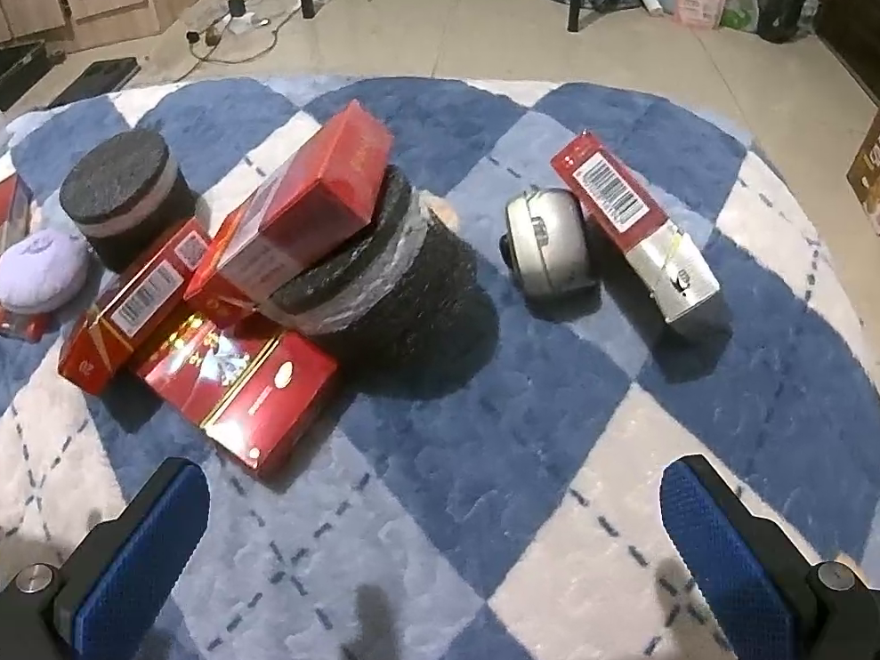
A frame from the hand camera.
When the silver tin at (548, 243) is moved to the dark round cushion at (391, 264), does it go right or left in the photo? -> left
Does the width of the silver tin at (548, 243) exceed 1.5 cm? Answer yes or no. -> yes
